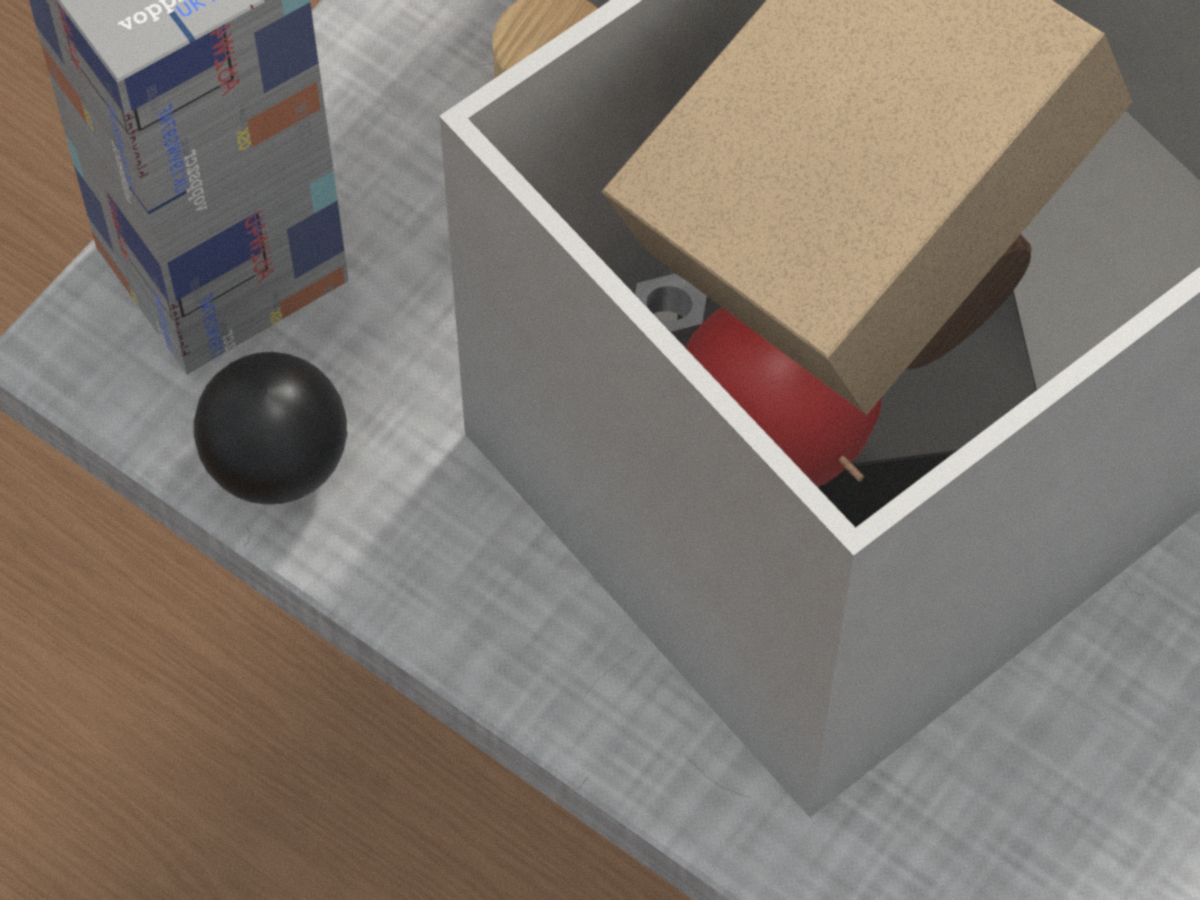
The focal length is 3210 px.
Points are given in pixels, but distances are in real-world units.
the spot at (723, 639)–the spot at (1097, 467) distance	14.3 cm
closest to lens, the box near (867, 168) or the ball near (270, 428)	the box
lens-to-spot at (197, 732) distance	197.7 cm
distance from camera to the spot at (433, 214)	126.4 cm
